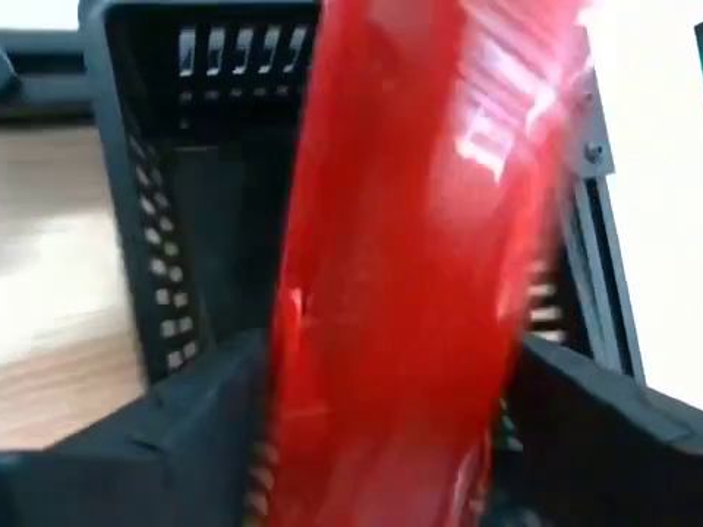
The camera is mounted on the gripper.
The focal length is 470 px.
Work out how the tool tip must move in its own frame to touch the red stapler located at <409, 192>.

0.0 centimetres to the right, 3.9 centimetres up, 1.7 centimetres back

